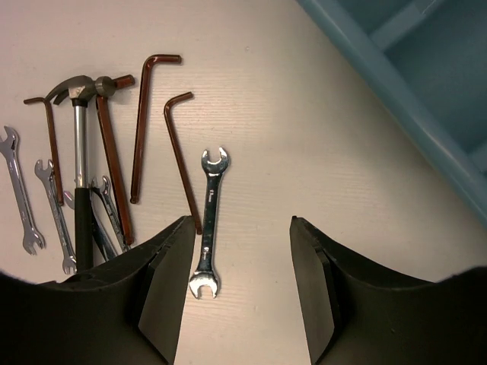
Input: The hex key at x=157, y=58 — how far ahead of the fingertips along the approach axis? Tell me briefly.
Output: Roughly 21.6 cm.
Input: Determine the left-right offset of the hex key at x=157, y=58 from the fingertips. Tell me briefly.
Output: Just about 8.7 cm left.
Input: Tell me the gap between the fingertips and the silver wrench at x=46, y=175. Tell me briefly.
Output: roughly 28.9 cm
